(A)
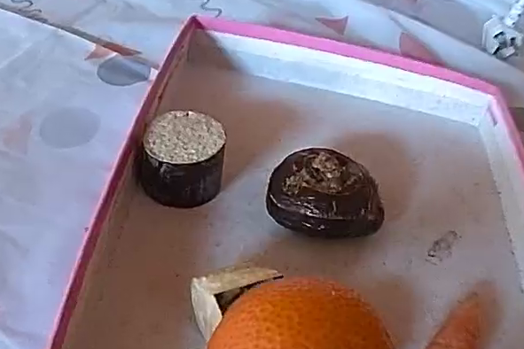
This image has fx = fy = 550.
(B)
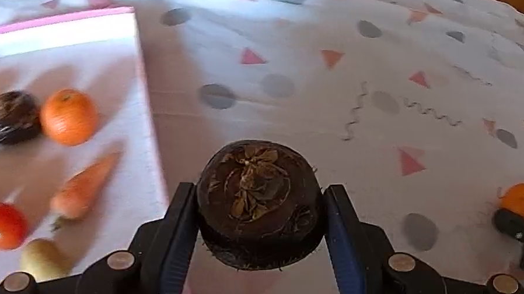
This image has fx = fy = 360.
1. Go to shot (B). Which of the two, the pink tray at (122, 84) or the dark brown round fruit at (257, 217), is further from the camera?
Depth comparison of the pink tray at (122, 84) and the dark brown round fruit at (257, 217): the farther is the pink tray.
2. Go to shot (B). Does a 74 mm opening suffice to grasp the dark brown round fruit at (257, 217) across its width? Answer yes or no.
Yes.
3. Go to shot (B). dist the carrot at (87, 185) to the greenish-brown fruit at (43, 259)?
The estimated distance from the greenish-brown fruit at (43, 259) to the carrot at (87, 185) is 56 mm.
